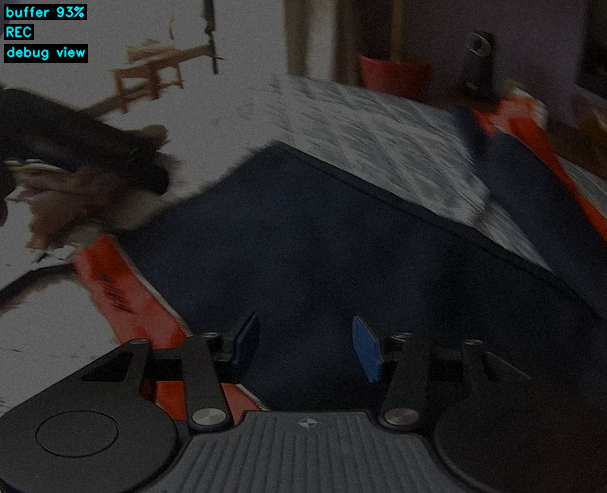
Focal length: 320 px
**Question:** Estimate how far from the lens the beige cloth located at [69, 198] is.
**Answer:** 9.6 inches

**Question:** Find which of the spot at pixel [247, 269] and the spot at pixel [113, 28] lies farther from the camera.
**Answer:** The spot at pixel [113, 28]

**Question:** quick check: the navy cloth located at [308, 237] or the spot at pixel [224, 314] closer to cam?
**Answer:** The spot at pixel [224, 314]

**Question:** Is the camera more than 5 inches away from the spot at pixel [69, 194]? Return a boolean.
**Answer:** True

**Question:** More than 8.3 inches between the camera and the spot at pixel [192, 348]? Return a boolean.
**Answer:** False

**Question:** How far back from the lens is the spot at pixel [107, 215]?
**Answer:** 11.4 inches

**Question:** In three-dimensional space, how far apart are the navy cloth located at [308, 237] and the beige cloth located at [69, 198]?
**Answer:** 8.9 inches

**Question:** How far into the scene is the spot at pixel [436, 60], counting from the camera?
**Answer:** 40.2 inches

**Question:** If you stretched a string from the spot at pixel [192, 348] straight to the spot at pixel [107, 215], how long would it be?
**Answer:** 10.7 inches

